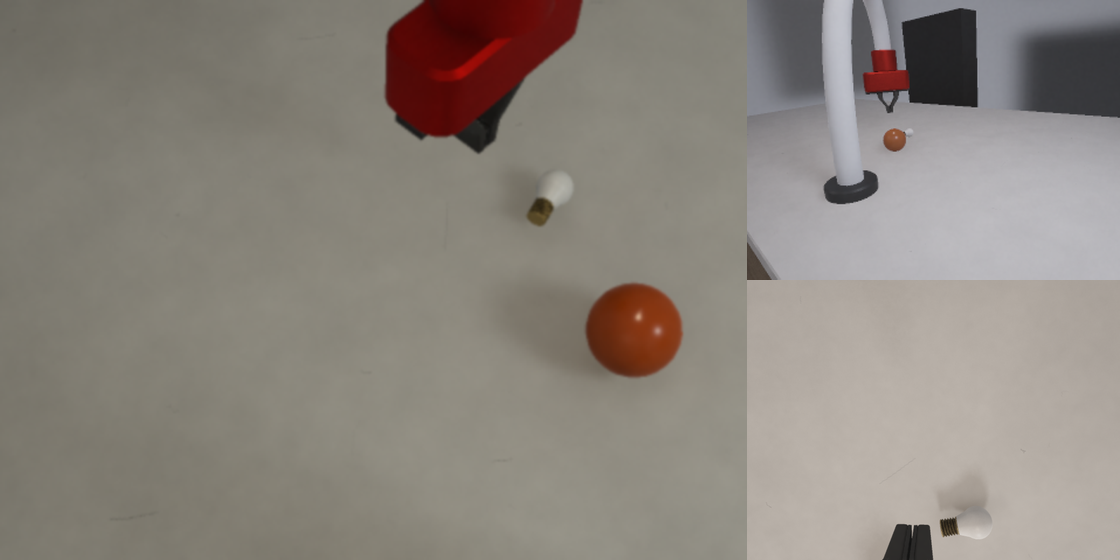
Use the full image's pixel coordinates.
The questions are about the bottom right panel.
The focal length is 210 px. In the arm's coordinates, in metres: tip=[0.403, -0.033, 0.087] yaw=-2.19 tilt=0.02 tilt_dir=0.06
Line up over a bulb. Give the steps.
Bulb: pixel (968, 523)
Spot straight below the gripper: (923, 470)
Offset right in the picture ~ 0.036 m
Offset up in the picture ~ -0.033 m
Picture right, in the arm's axes = (cos(yaw), sin(yaw)) = (cos(-2.19), sin(-2.19)) = (-0.580, -0.814)
Picture up, in the arm's axes = (-sin(yaw), cos(yaw)) = (0.814, -0.580)
Move = offset right * picture right + offset up * picture up = 0.036 * (-0.580, -0.814) + (-0.033) * (0.814, -0.580) = (-0.048, -0.010) m
New position = tip + move = (0.403, -0.033) + (-0.048, -0.010) = (0.355, -0.043) m
Length of the move = sqrt((-0.048)**2 + (-0.010)**2) = 0.049 m
Lined up to begin with (within 0.02 m)? 0.049 >= 0.02, so no
